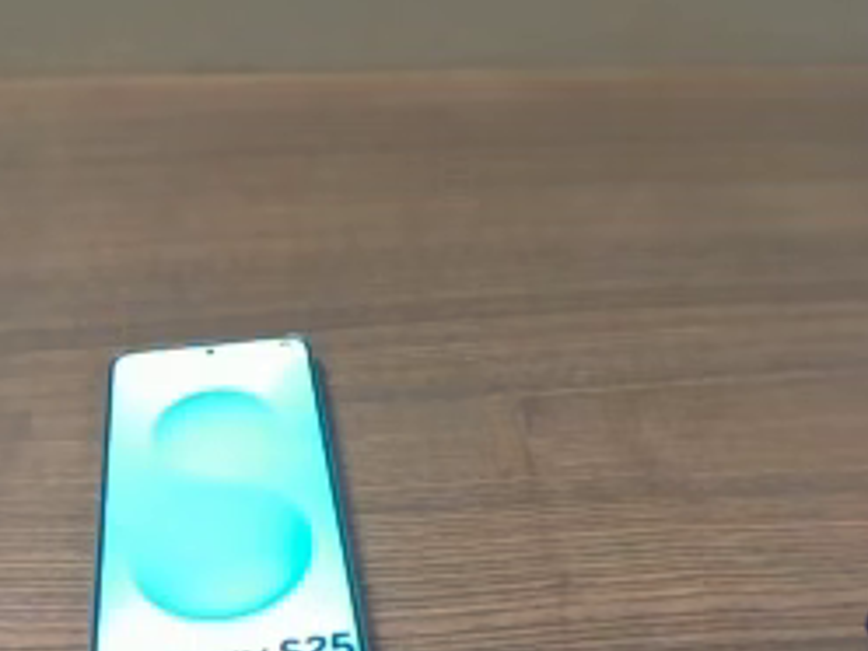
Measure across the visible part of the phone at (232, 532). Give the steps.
Actual size ≈ 6.9 cm
Edge pixels: (98, 549), (344, 518)
Apparent size = √((344 − 98)² + (549 − 518)²) = 248 px
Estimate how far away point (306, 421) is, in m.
0.360
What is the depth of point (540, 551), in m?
0.326
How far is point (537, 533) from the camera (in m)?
0.331
